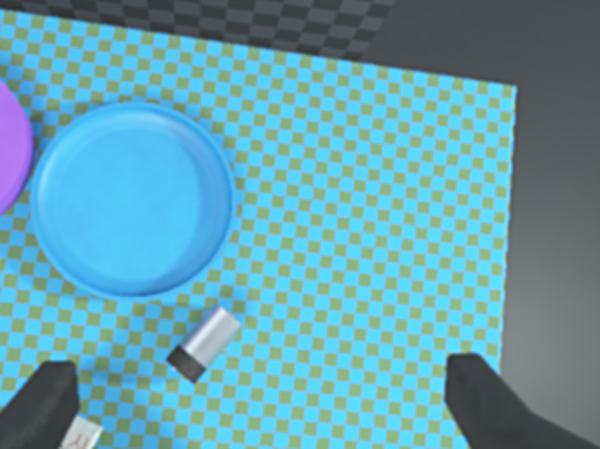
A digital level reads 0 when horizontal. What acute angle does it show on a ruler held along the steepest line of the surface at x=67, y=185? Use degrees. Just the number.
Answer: 1
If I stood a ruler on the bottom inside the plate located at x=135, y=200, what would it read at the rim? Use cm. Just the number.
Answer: 1.0
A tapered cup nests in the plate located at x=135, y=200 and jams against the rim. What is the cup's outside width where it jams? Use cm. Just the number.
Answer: 13.2
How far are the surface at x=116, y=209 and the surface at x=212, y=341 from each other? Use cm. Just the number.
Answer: 11.4
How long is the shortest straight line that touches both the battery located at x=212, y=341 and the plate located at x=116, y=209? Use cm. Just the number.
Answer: 1.9
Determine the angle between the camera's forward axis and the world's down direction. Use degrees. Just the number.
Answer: 14
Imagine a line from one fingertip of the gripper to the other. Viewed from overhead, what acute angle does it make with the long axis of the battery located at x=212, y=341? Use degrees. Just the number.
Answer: 48
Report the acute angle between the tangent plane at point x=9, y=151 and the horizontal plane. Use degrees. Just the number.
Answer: 0
